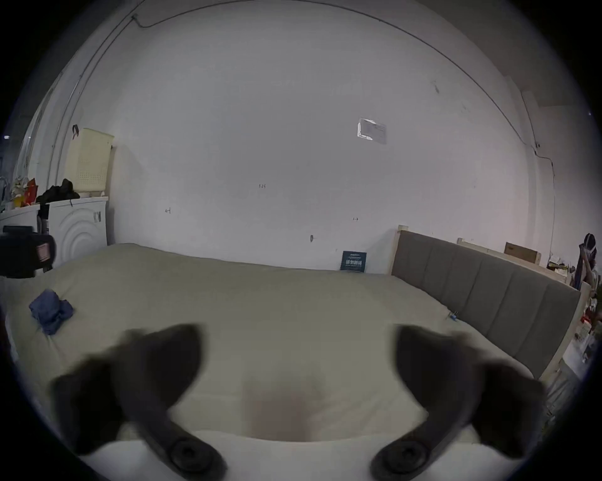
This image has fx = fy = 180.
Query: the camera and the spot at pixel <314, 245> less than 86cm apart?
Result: no
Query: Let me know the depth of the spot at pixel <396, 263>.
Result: ~106.3cm
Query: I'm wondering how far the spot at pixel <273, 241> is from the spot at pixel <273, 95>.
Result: ~96.0cm
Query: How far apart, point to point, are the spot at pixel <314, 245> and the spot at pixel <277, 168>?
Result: ~52.6cm
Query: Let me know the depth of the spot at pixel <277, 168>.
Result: ~100.3cm
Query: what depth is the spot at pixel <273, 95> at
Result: ~88.9cm
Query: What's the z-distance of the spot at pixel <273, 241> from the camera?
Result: ~108.1cm
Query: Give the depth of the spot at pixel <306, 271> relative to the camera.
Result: ~102.9cm
